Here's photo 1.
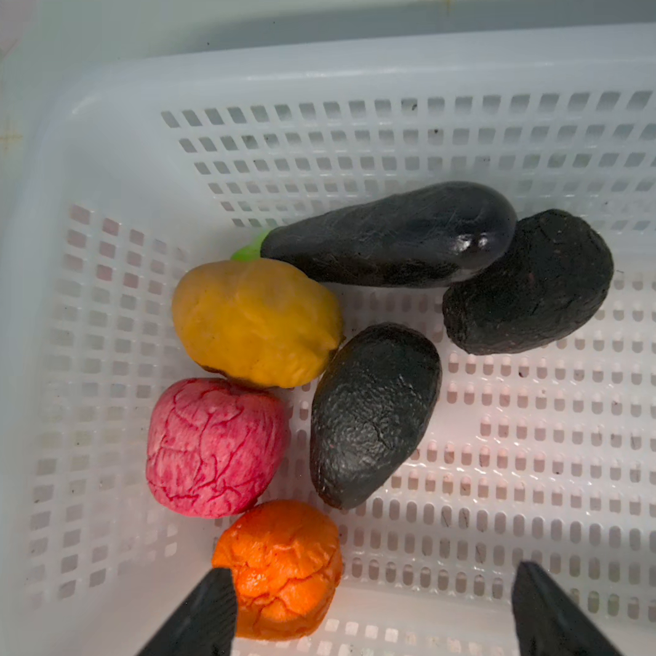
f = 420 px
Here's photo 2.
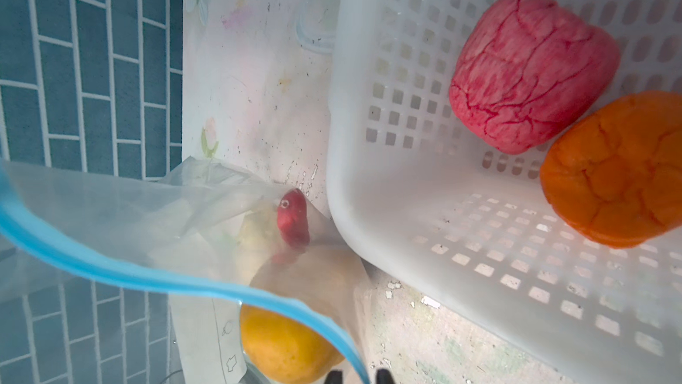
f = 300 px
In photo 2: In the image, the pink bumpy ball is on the right.
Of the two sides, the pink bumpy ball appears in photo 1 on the left.
